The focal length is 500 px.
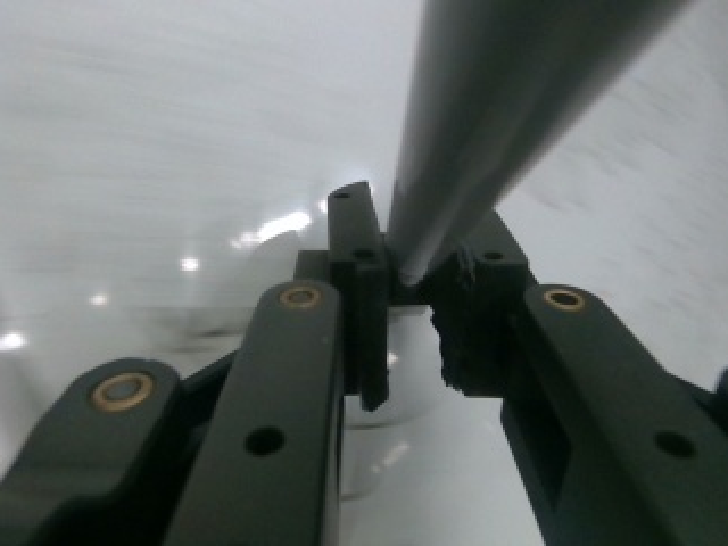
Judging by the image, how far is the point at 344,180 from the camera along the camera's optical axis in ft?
0.405

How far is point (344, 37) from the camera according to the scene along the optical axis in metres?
0.131

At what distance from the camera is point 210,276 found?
0.103 metres

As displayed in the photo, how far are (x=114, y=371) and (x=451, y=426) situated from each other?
86mm

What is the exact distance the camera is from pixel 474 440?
0.422 ft

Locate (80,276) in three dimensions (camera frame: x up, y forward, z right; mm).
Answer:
(-1, 92, -52)

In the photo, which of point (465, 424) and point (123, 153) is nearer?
point (123, 153)

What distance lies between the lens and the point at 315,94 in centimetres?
12.4

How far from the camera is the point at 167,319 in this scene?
0.098 metres

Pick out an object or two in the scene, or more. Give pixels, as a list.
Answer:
- grey pen (492, 126)

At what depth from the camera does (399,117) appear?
13.6 centimetres

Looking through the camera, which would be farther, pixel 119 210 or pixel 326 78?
pixel 326 78

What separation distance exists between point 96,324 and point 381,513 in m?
0.073

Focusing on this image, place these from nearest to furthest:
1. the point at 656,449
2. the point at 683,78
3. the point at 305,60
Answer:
the point at 656,449 → the point at 305,60 → the point at 683,78

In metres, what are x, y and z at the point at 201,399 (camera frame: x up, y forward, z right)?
(-0.019, 0.073, -0.024)

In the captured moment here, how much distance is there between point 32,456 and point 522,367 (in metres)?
0.068

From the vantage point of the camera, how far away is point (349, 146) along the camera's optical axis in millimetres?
126

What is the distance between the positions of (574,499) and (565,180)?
0.418 feet
